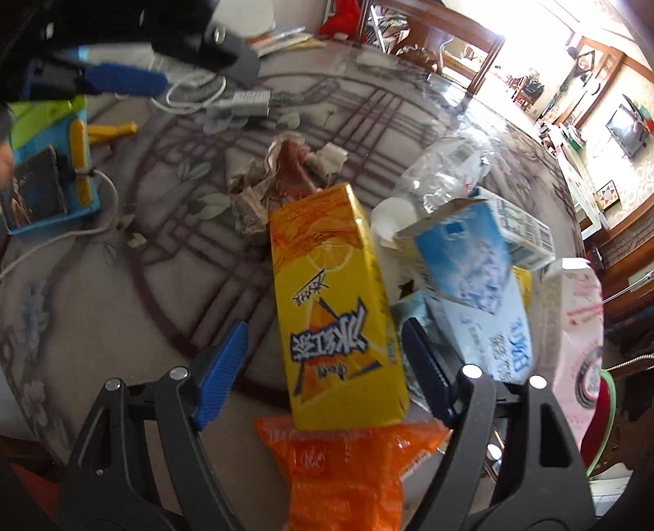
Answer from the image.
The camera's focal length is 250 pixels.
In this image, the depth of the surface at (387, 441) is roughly 4.0in.
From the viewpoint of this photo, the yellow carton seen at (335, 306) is 4.6in away.
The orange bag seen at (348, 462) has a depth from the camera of 3.8in.
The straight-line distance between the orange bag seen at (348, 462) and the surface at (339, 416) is 1.3in.
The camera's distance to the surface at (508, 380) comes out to 4.4in.
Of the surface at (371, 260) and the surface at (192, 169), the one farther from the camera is the surface at (192, 169).
